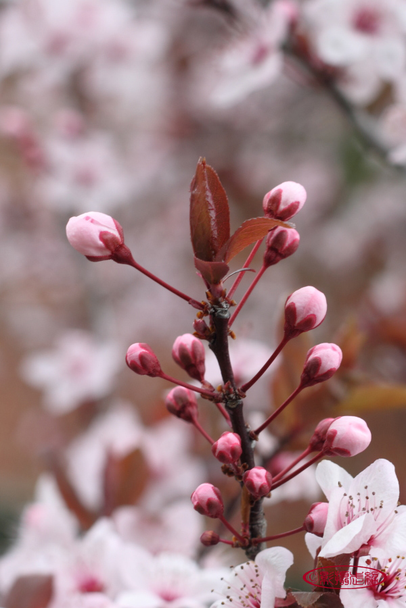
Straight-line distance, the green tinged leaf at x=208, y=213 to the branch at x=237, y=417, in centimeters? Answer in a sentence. My estimate is 4.4 cm.
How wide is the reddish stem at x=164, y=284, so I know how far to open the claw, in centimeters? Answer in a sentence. I'd put it at 0.1 cm.
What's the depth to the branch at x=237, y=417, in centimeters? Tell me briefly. 15.9 cm, roughly.
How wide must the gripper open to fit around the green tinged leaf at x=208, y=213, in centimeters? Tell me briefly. Something like 0.8 cm.
